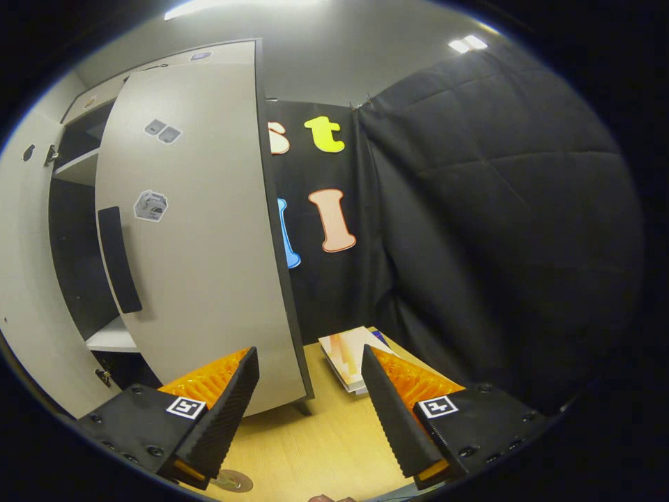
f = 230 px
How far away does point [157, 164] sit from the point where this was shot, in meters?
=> 0.221 meters.
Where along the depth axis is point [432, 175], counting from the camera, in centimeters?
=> 76.1 centimeters.
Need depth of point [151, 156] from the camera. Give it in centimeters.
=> 21.3 centimeters.
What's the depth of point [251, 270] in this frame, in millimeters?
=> 312 millimeters.
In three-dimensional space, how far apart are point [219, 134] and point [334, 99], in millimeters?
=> 1225 millimeters.
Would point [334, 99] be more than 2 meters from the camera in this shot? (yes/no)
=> No.
